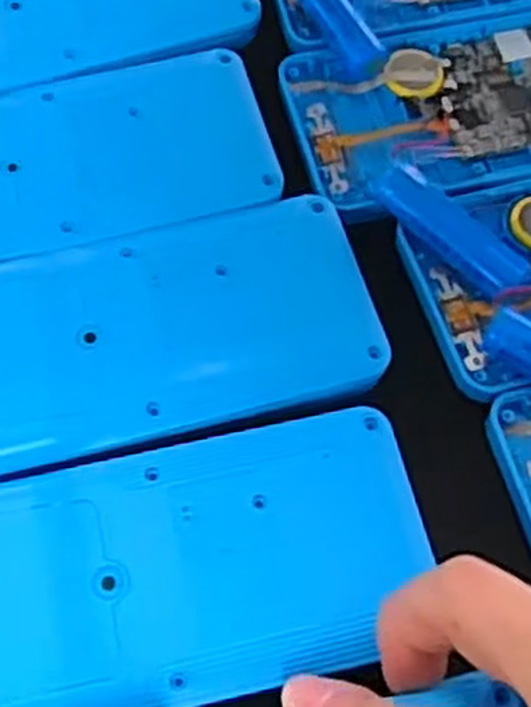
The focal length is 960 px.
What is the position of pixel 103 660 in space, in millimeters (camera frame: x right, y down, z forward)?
(-39, 72, 239)

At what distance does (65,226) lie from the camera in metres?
0.28

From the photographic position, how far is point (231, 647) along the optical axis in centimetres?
24.3

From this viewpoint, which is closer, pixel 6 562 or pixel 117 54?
pixel 6 562

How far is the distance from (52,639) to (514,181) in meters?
0.19

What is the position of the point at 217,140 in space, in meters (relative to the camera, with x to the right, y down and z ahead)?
(-0.015, -0.068, 0.298)

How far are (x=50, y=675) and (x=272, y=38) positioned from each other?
0.699 feet

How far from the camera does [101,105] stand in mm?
299

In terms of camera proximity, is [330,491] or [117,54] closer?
[330,491]

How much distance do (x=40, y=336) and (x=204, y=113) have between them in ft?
0.30

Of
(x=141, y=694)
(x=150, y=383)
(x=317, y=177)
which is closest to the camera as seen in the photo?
(x=141, y=694)

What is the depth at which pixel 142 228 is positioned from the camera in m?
0.28

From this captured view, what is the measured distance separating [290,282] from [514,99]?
4.23 inches

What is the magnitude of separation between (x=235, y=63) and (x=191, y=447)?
130 millimetres

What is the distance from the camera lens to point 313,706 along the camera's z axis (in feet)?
0.75

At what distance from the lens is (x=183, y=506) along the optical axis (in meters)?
0.25

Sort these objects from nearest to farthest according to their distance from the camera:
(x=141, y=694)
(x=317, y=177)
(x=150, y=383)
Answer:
(x=141, y=694) < (x=150, y=383) < (x=317, y=177)

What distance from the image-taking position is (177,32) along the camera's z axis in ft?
1.03

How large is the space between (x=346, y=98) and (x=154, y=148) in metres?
0.07

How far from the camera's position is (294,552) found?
0.25 m

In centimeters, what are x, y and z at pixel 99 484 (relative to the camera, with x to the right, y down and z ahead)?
(-4.3, 3.4, 25.5)

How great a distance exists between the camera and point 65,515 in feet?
0.82

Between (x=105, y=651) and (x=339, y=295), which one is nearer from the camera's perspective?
(x=105, y=651)
